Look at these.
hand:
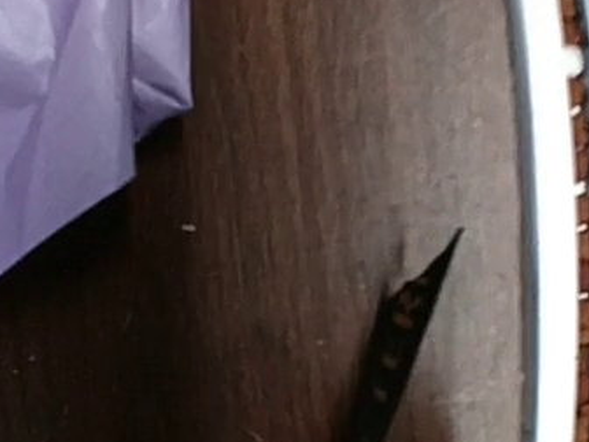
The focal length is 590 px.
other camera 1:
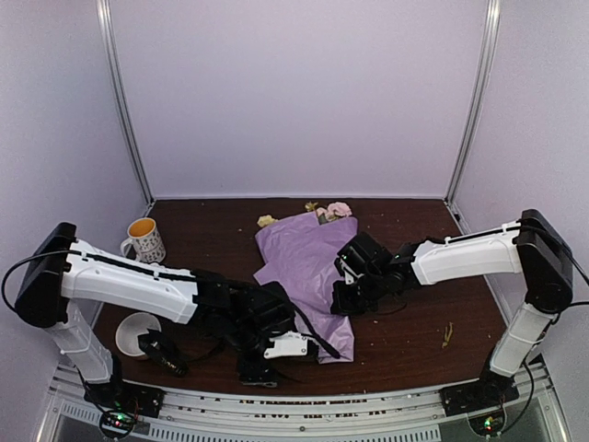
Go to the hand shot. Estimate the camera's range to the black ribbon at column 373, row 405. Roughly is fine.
5 inches
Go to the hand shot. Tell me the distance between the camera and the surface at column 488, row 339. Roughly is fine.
5 inches
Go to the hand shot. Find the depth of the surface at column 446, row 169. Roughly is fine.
5 inches
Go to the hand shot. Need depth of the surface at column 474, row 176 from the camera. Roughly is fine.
5 inches
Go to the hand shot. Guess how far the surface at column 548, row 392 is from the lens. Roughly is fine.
5 inches
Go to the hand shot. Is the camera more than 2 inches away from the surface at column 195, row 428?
yep
